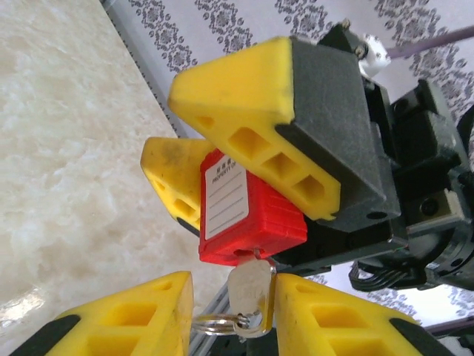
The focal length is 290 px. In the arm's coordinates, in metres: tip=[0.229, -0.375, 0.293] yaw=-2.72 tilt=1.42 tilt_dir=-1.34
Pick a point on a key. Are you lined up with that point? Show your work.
Key: at (249, 286)
Where the gripper would land if lowered straight down: (234, 286)
Offset right in the picture ≈ 0.004 m
Offset up in the picture ≈ 0.001 m
Picture right, in the arm's axes = (cos(yaw), sin(yaw)) = (cos(-2.72), sin(-2.72)) = (-0.912, -0.409)
Picture up, in the arm's axes = (-sin(yaw), cos(yaw)) = (0.409, -0.912)
Move = offset right · picture right + offset up · picture up = 0.004 · (-0.912, -0.409) + 0.001 · (0.409, -0.912) = (-0.003, -0.003) m
New position = tip + move = (0.229, -0.375) + (-0.003, -0.003) = (0.226, -0.378) m
Distance to move = √((-0.003)² + (-0.003)²) = 0.004 m
Lined up (within 0.02 m)? 0.004 < 0.02, so yes
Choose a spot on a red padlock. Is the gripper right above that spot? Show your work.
Red padlock: at (248, 215)
Where the gripper would land if lowered straight down: (234, 286)
Offset right in the picture ≈ -0.013 m, ignoring height (the point only appears right of the landing spot because of the viewpoint)
Offset up in the picture ≈ 0.012 m
Picture right, in the arm's axes = (cos(yaw), sin(yaw)) = (cos(-2.72), sin(-2.72)) = (-0.912, -0.409)
Picture up, in the arm's axes = (-sin(yaw), cos(yaw)) = (0.409, -0.912)
Move = offset right · picture right + offset up · picture up = -0.013 · (-0.912, -0.409) + 0.012 · (0.409, -0.912) = (0.017, -0.006) m
New position = tip + move = (0.229, -0.375) + (0.017, -0.006) = (0.246, -0.381) m
Distance to move = √(0.017² + (-0.006)²) = 0.018 m
Lined up (within 0.02 m)? 0.018 < 0.02, so yes
